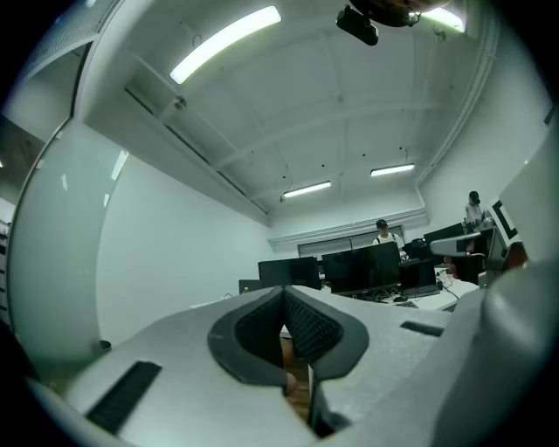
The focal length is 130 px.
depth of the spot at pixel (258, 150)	270 cm
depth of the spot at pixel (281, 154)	286 cm
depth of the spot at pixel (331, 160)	301 cm
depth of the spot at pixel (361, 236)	394 cm
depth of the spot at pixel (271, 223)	494 cm
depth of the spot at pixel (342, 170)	311 cm
